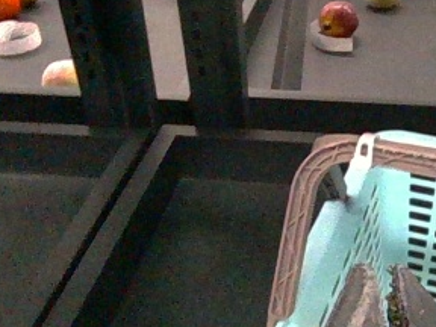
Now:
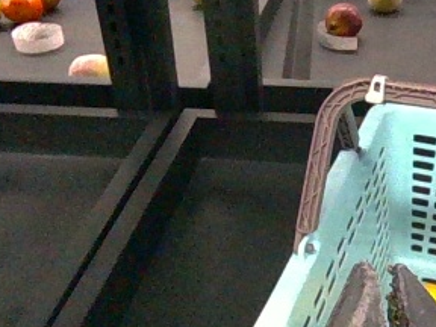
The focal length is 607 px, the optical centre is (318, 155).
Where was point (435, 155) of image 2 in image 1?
[434, 192]
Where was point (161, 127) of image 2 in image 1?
[135, 149]
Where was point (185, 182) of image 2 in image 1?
[162, 207]
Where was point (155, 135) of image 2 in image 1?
[129, 156]
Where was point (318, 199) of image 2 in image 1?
[295, 277]
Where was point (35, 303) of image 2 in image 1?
out of view
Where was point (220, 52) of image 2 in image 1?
[199, 64]
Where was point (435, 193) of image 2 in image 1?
[434, 233]
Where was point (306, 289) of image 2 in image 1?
out of view
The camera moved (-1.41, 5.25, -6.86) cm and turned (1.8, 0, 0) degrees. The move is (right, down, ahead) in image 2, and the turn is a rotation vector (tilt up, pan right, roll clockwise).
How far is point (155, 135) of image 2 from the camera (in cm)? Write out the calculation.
In image 1: (129, 156)
Lens distortion: small
With the camera's turn undone = (129, 156) rotated by (-1.8, 0, 0) degrees = (129, 175)
Shift in y = 175 − 135 = 40 px
Pixels from centre = 175 − 155 = 20 px
Depth = (focal length × move down − pixels from centre × move ahead) ÷ shift = (607 × 5.25 − 20 × (-6.86)) ÷ 40 = (3186.75 − (-137.2)) ÷ 40 = 3323.95 ÷ 40 = 83.1 cm
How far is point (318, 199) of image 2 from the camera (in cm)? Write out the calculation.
In image 1: (295, 277)
Lens distortion: small
With the camera's turn undone = (295, 277) rotated by (-1.8, 0, 0) degrees = (295, 297)
Shift in y = 297 − 199 = 98 px
Pixels from centre = 297 − 155 = 142 px
Depth = (focal length × move down − pixels from centre × move ahead) ÷ shift = (607 × 5.25 − 142 × (-6.86)) ÷ 98 = (3186.75 − (-974.12)) ÷ 98 = 4160.87 ÷ 98 = 42.5 cm
